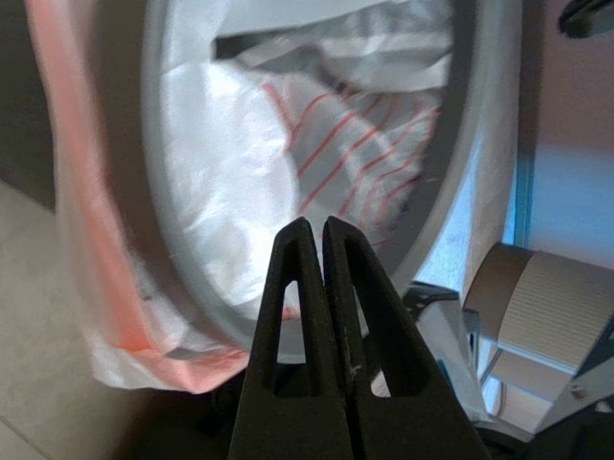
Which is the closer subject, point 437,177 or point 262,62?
point 262,62

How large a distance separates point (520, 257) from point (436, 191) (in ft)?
3.981

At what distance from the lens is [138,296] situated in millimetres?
181

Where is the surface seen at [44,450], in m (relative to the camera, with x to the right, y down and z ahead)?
(-0.256, 0.215, 0.493)

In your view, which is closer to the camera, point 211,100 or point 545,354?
point 211,100

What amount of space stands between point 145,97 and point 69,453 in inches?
19.45

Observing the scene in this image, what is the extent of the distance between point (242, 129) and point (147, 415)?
476 mm

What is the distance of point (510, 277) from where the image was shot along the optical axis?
4.639 feet

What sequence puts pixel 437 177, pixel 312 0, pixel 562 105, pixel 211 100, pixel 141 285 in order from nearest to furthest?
pixel 141 285, pixel 211 100, pixel 312 0, pixel 437 177, pixel 562 105

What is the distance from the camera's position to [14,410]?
0.456 metres

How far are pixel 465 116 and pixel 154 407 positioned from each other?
468 mm

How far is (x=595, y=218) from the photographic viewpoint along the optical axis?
1358 millimetres

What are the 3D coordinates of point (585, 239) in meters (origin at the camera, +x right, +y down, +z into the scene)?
(0.711, 0.028, 1.418)

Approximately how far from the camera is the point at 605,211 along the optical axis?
133.4cm

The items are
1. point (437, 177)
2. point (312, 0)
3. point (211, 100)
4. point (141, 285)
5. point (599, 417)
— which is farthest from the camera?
point (599, 417)

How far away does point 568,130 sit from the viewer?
1.249 m

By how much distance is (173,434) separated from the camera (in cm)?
58.6

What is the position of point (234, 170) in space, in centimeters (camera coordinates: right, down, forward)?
(-3.0, -2.4, 21.7)

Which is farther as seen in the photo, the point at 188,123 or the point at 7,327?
the point at 7,327

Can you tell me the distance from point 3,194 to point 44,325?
0.126 meters

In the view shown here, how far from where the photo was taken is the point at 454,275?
128.5cm

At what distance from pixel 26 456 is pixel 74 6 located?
1.546ft

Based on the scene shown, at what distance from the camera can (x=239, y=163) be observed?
22.1 centimetres
